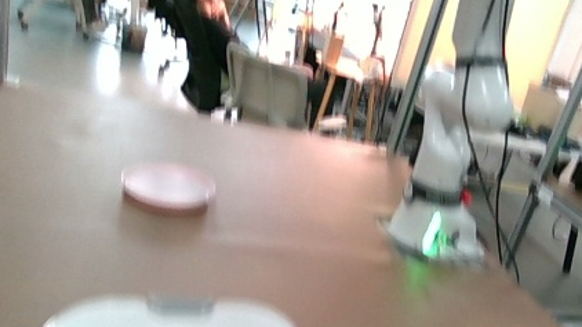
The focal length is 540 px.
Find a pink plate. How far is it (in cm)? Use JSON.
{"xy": [164, 188], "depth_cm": 106.9}
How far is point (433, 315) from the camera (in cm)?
95.1
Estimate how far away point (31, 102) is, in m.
1.355
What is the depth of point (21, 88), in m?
1.428
